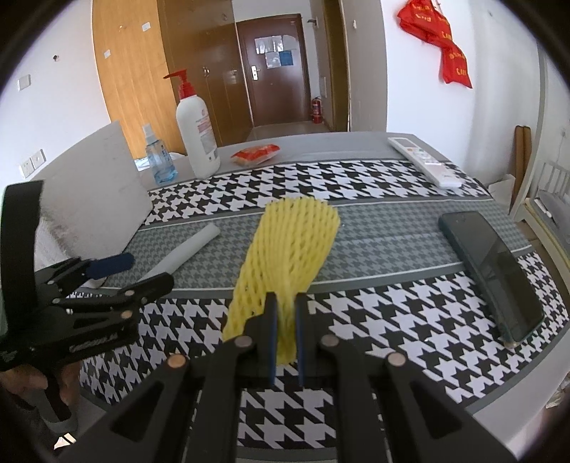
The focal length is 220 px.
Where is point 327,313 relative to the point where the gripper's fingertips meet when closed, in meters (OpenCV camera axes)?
(0.030, 0.016, 0.025)

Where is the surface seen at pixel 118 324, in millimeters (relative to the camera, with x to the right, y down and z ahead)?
(-97, 48, 93)

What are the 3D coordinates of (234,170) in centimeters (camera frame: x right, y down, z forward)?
(-8.8, -12.3, 35.4)

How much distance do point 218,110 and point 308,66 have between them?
2025mm

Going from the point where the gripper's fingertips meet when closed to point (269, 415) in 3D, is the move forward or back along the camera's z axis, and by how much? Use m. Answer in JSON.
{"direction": "back", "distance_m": 0.025}

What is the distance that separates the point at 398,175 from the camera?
288 mm

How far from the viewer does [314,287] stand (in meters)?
0.17

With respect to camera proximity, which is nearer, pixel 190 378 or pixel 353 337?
pixel 190 378

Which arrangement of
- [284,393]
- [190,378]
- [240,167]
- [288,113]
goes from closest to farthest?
[190,378] → [284,393] → [240,167] → [288,113]

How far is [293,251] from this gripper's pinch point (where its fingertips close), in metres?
0.03

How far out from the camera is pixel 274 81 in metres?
2.85

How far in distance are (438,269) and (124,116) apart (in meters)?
1.80

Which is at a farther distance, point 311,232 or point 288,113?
point 288,113

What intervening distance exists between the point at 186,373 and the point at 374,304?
139mm

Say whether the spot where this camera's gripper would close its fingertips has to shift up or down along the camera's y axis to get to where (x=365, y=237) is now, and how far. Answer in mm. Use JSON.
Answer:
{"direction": "up", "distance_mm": 41}

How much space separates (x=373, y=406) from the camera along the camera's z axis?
45 mm

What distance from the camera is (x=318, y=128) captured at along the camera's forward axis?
2939mm

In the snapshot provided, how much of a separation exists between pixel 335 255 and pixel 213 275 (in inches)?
4.49

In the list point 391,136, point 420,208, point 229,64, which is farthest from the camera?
point 229,64

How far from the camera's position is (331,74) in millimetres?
1965

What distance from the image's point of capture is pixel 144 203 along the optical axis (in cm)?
28.5

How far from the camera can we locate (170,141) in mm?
1227

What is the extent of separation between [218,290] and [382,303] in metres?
0.14

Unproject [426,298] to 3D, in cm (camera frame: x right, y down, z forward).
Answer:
(11.5, 4.6, 14.7)

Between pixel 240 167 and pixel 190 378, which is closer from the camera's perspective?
pixel 190 378

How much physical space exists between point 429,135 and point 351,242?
1395 millimetres

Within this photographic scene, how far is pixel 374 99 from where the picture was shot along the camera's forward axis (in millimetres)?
1128
